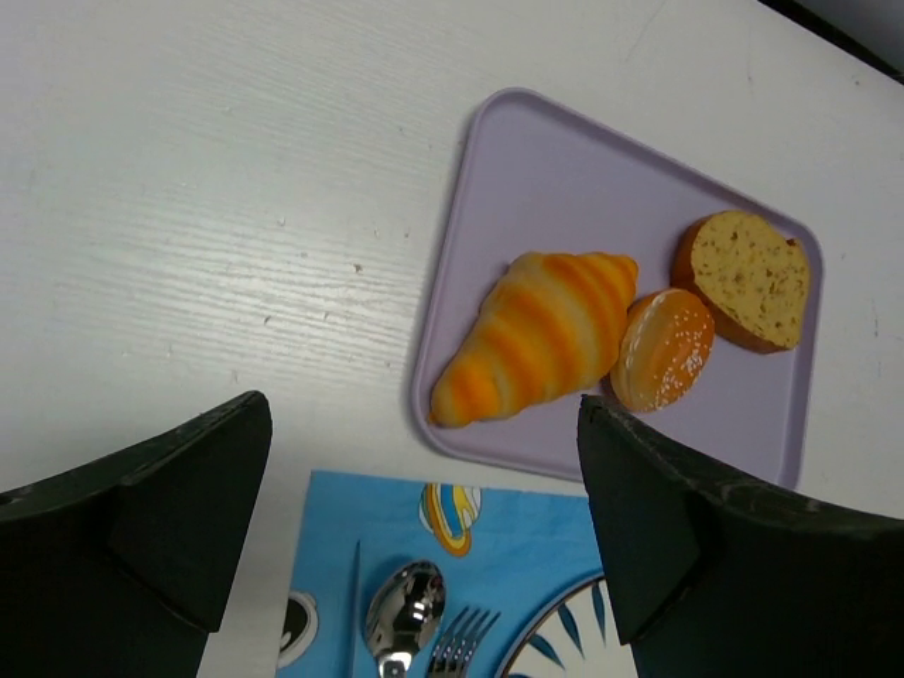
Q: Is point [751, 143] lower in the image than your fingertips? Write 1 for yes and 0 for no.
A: 0
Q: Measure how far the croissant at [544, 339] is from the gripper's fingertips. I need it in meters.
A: around 0.151m
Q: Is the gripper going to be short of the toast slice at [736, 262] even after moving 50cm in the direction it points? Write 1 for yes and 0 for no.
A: 0
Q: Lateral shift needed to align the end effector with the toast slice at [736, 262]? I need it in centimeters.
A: 20.2cm to the right
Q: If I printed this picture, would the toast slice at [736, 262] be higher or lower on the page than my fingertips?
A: higher
